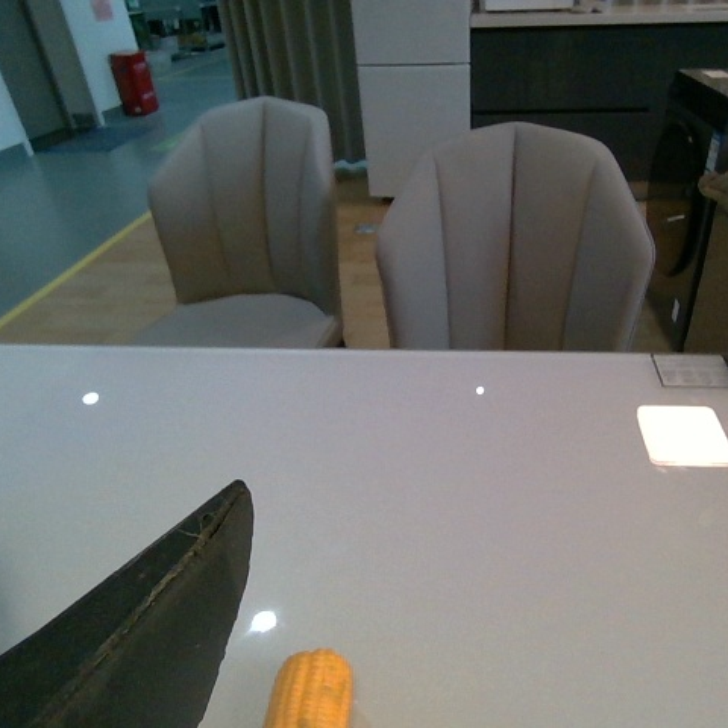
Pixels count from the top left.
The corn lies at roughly 36.1 centimeters from the camera.
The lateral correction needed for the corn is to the left.
